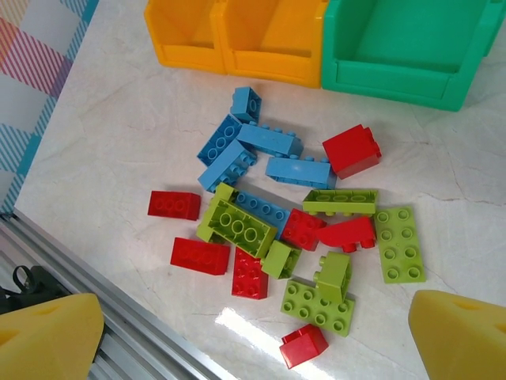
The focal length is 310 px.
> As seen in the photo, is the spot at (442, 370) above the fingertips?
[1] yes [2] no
2
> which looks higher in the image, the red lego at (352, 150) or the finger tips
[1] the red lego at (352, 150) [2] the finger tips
1
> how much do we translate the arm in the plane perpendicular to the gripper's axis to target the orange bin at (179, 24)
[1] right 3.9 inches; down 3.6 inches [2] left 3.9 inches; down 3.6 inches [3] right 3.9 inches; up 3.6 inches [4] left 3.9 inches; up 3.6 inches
4
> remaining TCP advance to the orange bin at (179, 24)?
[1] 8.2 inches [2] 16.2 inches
2
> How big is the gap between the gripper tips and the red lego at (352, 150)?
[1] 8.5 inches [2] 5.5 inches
1
